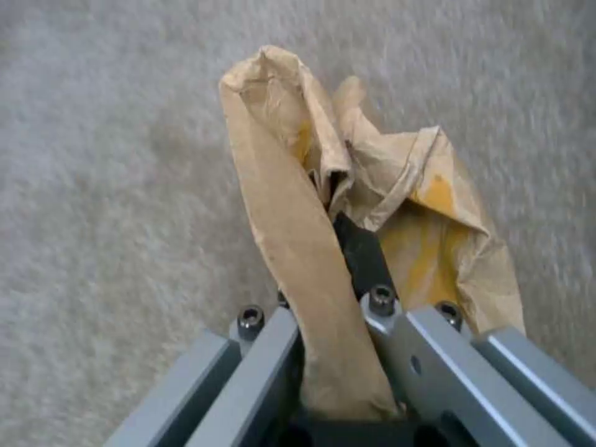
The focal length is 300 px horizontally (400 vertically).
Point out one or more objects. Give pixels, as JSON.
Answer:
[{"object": "crumpled brown paper wad", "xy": [347, 205]}]

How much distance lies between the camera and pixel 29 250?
0.192m

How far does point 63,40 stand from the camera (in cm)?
27.9

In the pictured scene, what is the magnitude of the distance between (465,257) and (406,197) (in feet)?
0.102

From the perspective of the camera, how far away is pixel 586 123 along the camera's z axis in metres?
0.172

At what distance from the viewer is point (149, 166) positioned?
0.205m

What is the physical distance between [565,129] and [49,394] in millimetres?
303

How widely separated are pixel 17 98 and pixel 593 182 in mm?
410

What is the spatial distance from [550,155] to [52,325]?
289 mm

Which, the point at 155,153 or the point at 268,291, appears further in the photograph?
the point at 155,153

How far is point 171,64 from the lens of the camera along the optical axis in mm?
244

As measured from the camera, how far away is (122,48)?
262 millimetres

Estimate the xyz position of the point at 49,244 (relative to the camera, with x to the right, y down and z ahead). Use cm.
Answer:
(-15.9, 1.0, 19.2)

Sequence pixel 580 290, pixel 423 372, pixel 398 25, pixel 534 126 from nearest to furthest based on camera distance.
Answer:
1. pixel 423 372
2. pixel 580 290
3. pixel 534 126
4. pixel 398 25

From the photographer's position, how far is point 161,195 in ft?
0.638

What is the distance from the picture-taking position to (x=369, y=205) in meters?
0.139

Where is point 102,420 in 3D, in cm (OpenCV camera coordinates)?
(-9.6, 7.2, 14.7)

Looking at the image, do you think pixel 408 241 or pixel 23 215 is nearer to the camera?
pixel 408 241
